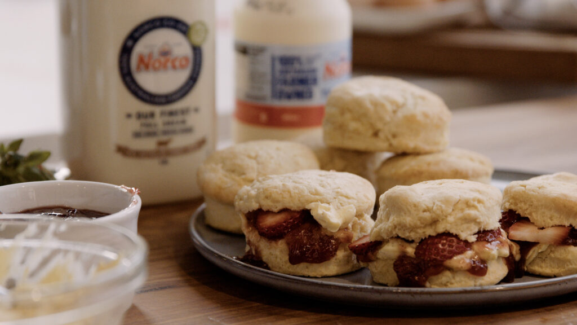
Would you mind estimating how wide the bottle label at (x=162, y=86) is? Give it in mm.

52 millimetres

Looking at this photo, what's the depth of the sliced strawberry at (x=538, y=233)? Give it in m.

0.497 metres

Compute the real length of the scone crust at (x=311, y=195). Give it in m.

0.067 metres

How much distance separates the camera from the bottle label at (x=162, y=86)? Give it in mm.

616 millimetres

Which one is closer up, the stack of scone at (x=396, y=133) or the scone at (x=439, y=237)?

the scone

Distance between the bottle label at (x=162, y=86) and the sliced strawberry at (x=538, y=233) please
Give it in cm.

24.1 centimetres

